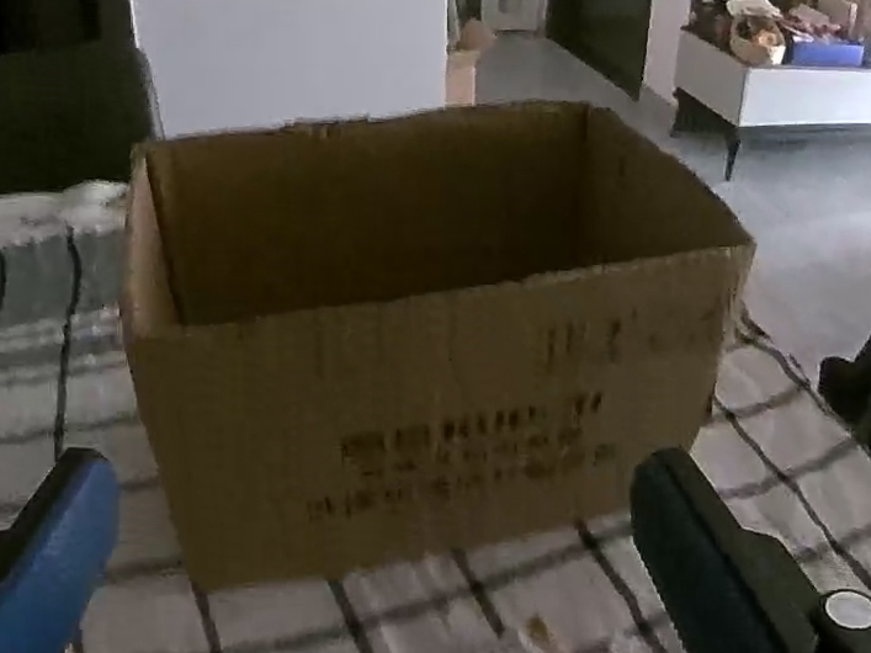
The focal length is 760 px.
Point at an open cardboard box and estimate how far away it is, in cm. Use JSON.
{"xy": [421, 330], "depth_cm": 24.4}
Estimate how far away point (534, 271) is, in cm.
42.5
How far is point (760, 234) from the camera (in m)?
1.976
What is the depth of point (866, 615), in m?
0.067
